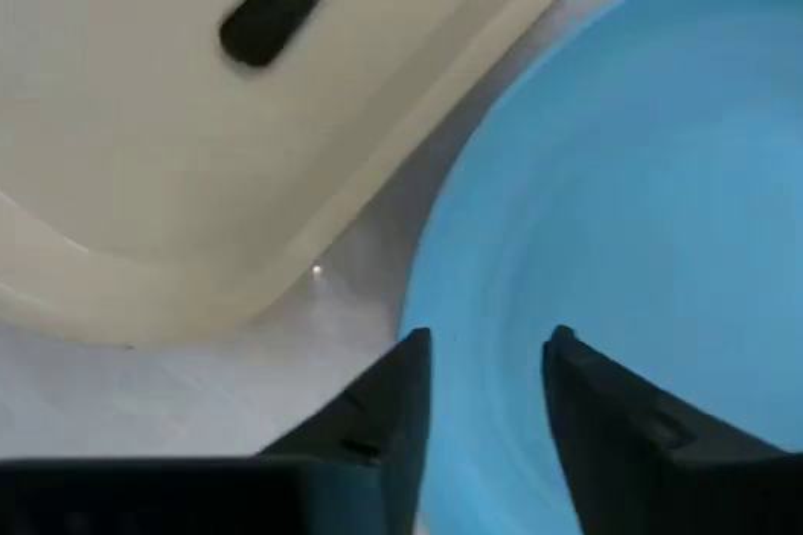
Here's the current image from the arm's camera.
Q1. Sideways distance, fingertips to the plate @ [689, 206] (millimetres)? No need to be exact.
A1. 74 millimetres right

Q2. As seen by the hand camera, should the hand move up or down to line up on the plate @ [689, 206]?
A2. up

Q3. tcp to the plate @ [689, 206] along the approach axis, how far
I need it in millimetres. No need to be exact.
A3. 78 millimetres

